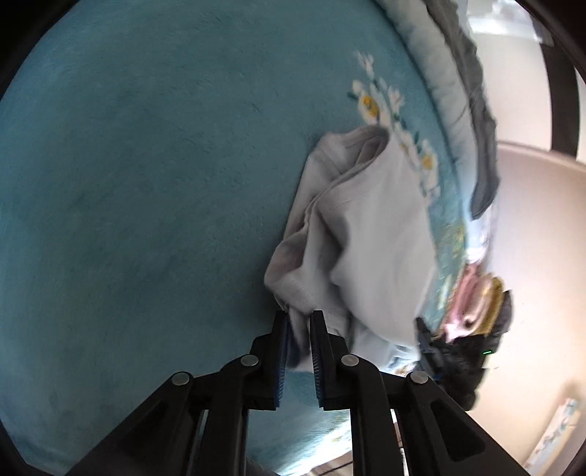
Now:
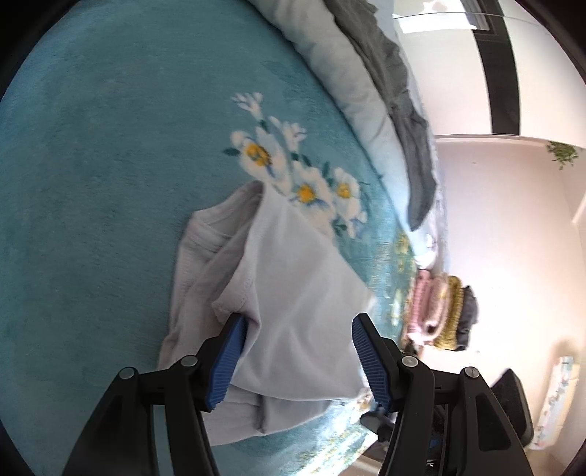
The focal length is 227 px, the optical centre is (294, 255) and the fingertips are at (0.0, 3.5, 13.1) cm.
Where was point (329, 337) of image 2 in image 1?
[410, 288]
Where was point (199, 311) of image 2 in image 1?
[319, 223]
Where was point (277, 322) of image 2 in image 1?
[383, 254]
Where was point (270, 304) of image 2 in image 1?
[381, 235]
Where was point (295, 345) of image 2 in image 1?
[389, 284]
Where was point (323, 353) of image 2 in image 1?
[404, 301]
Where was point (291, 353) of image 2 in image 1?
[385, 289]
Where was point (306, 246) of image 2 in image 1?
[410, 195]
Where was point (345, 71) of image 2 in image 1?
[438, 56]
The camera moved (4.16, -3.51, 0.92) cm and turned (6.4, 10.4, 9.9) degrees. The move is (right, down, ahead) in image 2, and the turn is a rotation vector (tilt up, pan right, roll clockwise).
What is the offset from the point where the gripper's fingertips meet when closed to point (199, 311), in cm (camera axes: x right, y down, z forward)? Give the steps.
In image 1: (319, 223)
Lens distortion: too large to triangulate
Estimated depth ≈ 12.4 cm
Right of the camera ≈ -5.7 cm
Down from the camera ≈ 3.3 cm
From the fingertips = (right, down, depth) - fingertips = (-5.7, 3.3, 12.4) - (0.0, 3.5, 13.1) = (-5.7, -0.2, -0.7) cm
Would closing now pinch that exact spot? no
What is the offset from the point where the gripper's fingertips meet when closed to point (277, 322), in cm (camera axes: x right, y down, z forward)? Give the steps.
In image 1: (383, 254)
Lens distortion: small
Corrected for the turn = (383, 254) rotated by (-6.4, -10.4, -9.9) degrees = (339, 268)
Parallax in x = 339 - 277 = 62 px
Pixels from centre = 339 - 294 = 45 px
Depth = (focal length × move right - pixels from centre × move ahead) / parallax = (227 × 4.16 - 45 × 0.92) / 62 = (944.32 - 41.4) / 62 = 902.92 / 62 = 14.6 cm
Right of the camera = (x - centre x) × depth / focal length = (277 - 294) × 14.6 / 227 = -1.1 cm
Down from the camera = (y - centre y) × depth / focal length = (322 - 255) × 14.6 / 227 = 4.3 cm
From the fingertips = (right, down, depth) - fingertips = (-1.1, 4.3, 14.6) - (0.0, 3.5, 13.1) = (-1.1, 0.8, 1.5) cm
Would closing now pinch that exact spot? maybe
